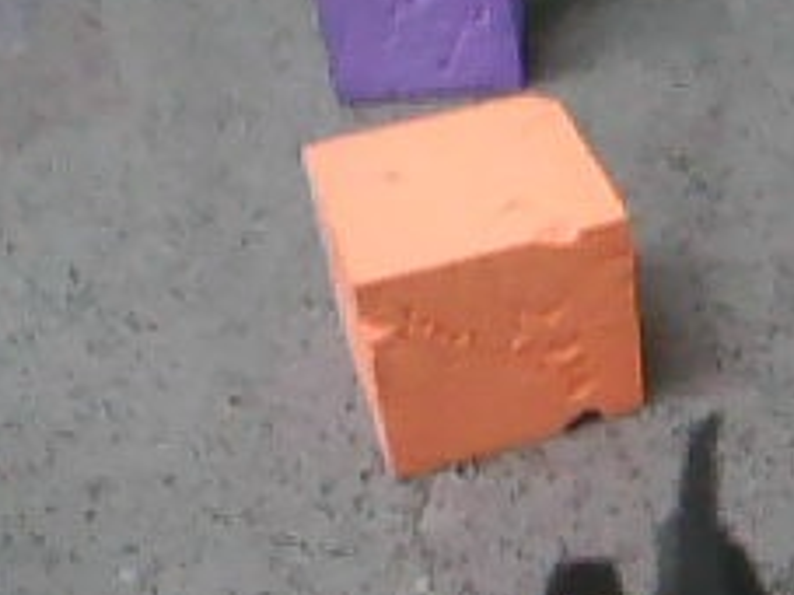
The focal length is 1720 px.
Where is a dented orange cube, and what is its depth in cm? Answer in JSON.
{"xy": [473, 222], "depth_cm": 38.0}
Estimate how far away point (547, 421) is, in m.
0.404
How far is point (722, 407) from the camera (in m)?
0.411
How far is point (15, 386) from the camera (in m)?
0.440
